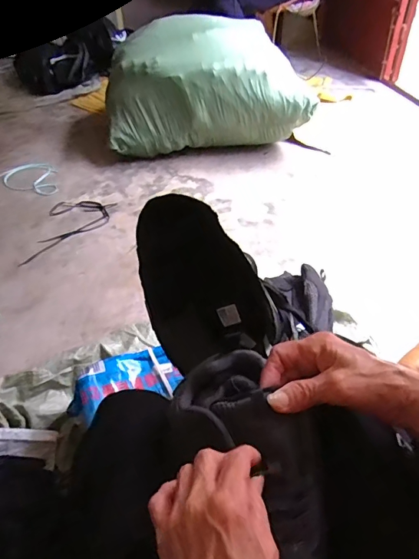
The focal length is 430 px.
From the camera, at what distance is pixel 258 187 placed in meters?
1.518

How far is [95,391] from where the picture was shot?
736 millimetres

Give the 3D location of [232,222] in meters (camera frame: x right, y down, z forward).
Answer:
(0.078, -0.190, 1.435)

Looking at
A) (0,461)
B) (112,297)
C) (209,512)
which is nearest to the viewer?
(209,512)

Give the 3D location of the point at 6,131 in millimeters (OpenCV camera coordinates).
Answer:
(-942, -686, 1999)

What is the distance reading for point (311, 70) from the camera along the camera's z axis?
2.420 metres

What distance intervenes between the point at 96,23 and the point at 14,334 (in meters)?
1.857

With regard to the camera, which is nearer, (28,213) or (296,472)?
(296,472)

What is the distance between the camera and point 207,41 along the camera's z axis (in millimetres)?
1531

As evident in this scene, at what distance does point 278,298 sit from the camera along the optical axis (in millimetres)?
550

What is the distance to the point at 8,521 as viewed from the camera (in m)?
0.704

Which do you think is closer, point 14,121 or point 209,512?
point 209,512

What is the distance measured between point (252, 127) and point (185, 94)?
0.275 m

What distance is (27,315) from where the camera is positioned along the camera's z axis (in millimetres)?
1163

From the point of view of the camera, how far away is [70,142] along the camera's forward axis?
1.856m

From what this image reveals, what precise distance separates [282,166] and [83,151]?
0.830m

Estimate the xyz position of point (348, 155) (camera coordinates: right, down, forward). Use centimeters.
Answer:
(53.6, -48.0, 166.6)

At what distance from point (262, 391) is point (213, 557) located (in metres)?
0.127

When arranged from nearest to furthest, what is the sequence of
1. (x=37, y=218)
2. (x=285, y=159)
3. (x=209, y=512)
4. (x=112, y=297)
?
(x=209, y=512) < (x=112, y=297) < (x=37, y=218) < (x=285, y=159)

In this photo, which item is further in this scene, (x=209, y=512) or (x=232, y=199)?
(x=232, y=199)

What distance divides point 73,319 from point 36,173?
77.9 cm

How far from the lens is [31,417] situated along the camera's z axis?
0.844 metres

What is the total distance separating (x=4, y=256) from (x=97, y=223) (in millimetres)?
315
